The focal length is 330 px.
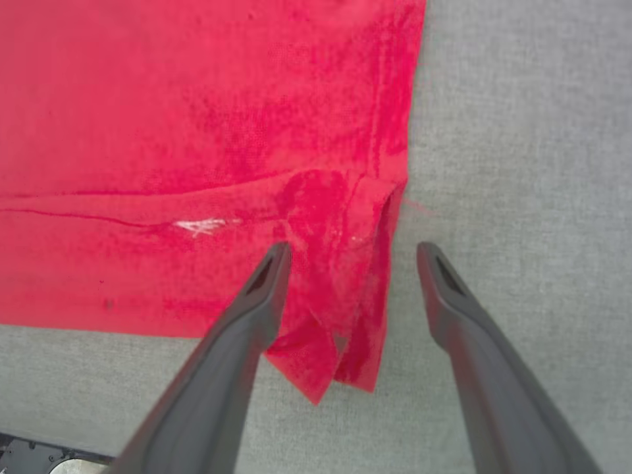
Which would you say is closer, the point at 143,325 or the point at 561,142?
the point at 561,142

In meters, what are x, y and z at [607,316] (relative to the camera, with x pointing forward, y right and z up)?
(0.125, 0.127, -0.035)

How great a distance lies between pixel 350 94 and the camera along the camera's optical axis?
0.444 feet

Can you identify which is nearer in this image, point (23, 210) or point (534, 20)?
point (534, 20)

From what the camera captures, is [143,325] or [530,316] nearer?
[530,316]

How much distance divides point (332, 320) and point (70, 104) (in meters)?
0.151

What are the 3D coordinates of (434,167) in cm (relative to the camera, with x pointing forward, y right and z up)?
(13.3, 5.0, 3.0)

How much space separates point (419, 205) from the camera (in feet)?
0.440

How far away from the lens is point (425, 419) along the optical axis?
13.8 cm

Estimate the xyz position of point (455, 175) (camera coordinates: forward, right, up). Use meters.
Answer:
(0.132, 0.060, 0.026)

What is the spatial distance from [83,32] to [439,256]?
185mm

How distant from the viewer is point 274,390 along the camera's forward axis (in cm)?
14.6

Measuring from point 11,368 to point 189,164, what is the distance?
139mm

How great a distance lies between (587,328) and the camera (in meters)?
0.126

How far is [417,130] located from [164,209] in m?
0.113

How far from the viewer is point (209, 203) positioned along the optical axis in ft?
0.457

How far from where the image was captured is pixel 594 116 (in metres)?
0.126

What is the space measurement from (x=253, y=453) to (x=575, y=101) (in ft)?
0.708

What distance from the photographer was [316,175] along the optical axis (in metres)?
0.134

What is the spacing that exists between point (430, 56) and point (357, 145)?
5.2 cm

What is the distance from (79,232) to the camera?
14.7cm
